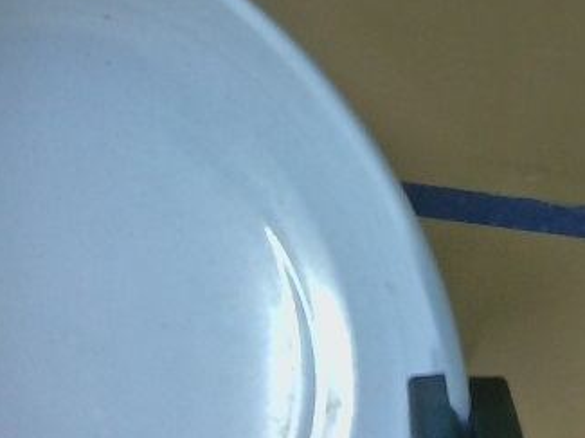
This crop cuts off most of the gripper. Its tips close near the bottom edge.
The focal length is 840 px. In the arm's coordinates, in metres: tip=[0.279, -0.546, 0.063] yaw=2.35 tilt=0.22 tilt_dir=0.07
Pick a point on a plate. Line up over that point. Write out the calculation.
Plate: at (130, 298)
Going straight down, the gripper lands at: (476, 275)
Error right in the image: about -0.079 m
Error up in the image: about 0.009 m (as if seen from straight overhead; perspective puts the point's pixel below the landing spot)
Image right, in the arm's axes = (cos(yaw), sin(yaw)) = (cos(2.35), sin(2.35)) = (-0.703, 0.711)
Image up, in the arm's axes = (-sin(yaw), cos(yaw)) = (-0.711, -0.703)
Move = error right * image right + error up * image up = -0.079 * (-0.703, 0.711) + 0.009 * (-0.711, -0.703) = (0.049, -0.062) m
New position = tip + move = (0.279, -0.546) + (0.049, -0.062) = (0.328, -0.608) m
Distance to move = sqrt(0.049^2 + (-0.062)^2) = 0.079 m
Lined up already (within 0.02 m)? 0.079 >= 0.02, so no
